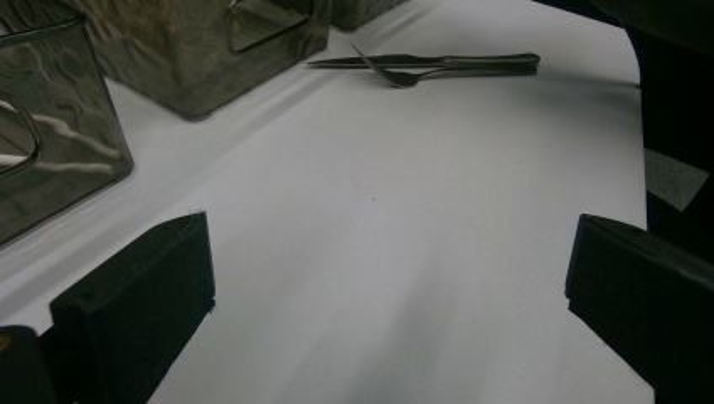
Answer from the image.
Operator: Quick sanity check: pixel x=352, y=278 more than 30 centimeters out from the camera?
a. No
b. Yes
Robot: a.
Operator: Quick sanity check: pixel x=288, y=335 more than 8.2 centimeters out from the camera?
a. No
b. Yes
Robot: b.
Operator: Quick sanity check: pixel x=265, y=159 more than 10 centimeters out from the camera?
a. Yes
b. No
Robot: a.
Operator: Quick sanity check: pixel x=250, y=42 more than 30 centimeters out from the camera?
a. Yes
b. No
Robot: b.
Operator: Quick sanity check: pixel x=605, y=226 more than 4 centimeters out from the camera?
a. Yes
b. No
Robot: a.
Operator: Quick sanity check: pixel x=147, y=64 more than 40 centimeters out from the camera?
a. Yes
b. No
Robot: b.
